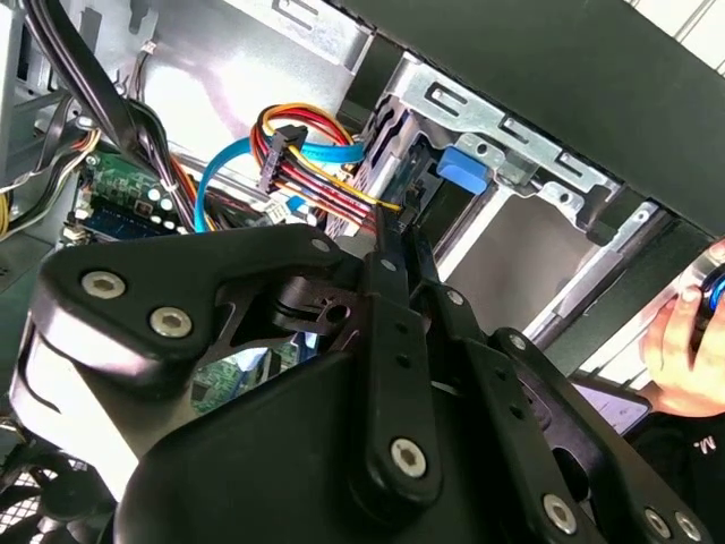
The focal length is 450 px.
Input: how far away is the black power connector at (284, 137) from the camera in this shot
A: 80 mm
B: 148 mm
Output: B
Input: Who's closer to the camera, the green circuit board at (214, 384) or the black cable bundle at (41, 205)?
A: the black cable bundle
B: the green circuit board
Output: A
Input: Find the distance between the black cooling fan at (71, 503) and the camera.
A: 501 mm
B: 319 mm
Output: B
